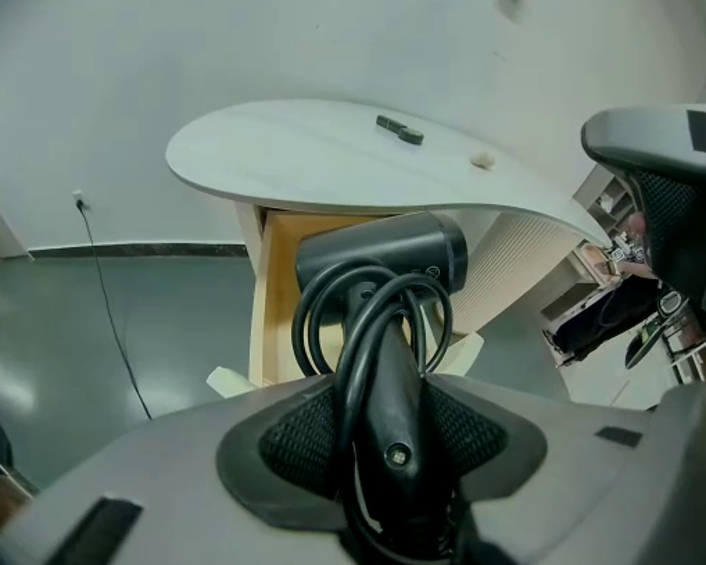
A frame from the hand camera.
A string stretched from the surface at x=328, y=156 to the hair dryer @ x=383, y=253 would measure 7.2 inches.
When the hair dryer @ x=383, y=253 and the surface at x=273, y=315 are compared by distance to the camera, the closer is the hair dryer @ x=383, y=253.
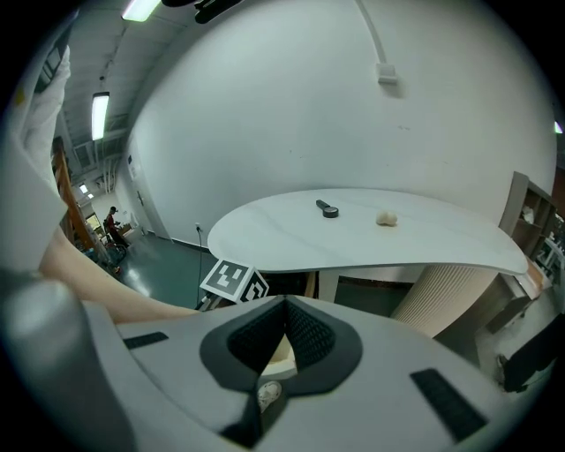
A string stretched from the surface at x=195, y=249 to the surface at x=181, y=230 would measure 13.6 inches.
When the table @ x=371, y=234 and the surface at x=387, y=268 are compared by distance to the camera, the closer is the table @ x=371, y=234.
